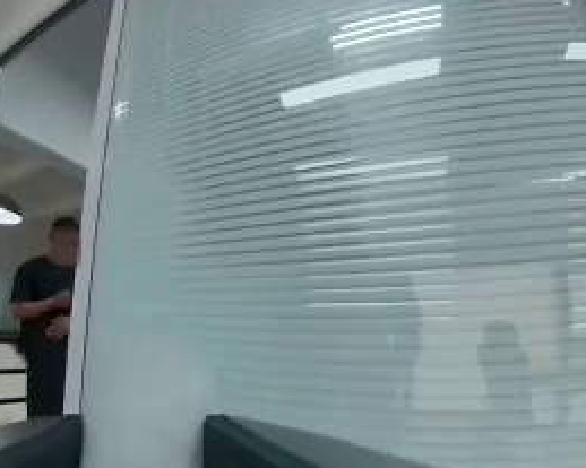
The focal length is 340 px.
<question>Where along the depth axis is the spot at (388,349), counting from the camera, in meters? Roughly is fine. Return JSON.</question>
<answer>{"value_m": 0.51}</answer>
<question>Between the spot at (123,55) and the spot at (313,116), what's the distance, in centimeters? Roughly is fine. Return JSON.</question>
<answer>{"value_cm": 61}</answer>
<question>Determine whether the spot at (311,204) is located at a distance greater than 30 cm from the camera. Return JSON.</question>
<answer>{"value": true}</answer>
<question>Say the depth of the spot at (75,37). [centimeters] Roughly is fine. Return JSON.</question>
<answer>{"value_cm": 140}</answer>
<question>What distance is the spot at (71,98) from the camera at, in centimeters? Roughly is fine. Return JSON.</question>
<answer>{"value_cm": 200}</answer>
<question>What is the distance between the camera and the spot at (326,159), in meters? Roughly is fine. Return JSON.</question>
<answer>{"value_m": 0.61}</answer>
